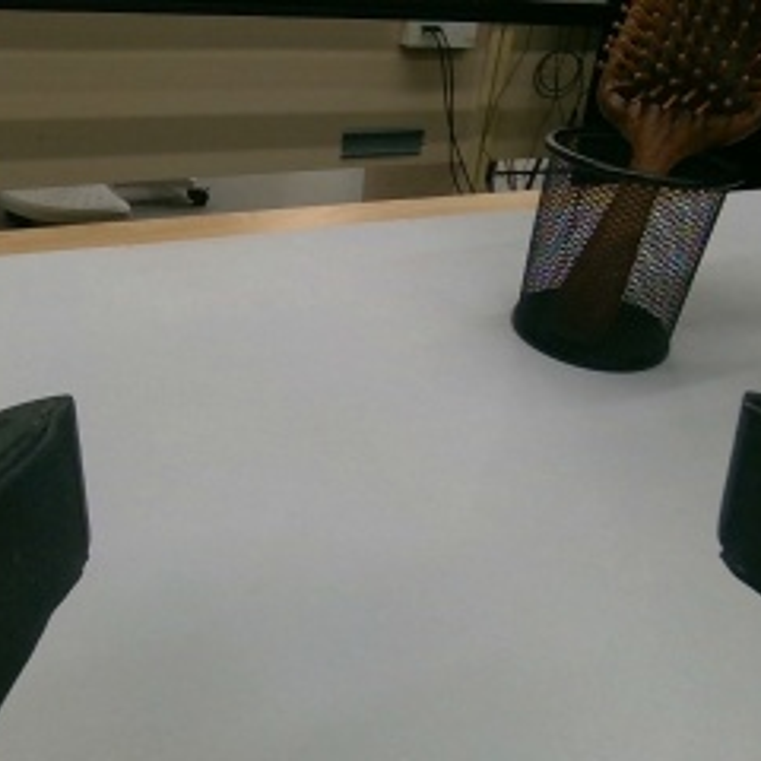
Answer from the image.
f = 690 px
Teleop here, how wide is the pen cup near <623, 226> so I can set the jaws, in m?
0.073 meters
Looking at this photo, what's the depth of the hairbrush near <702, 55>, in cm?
31.4 centimeters
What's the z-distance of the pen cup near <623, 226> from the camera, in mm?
304 millimeters
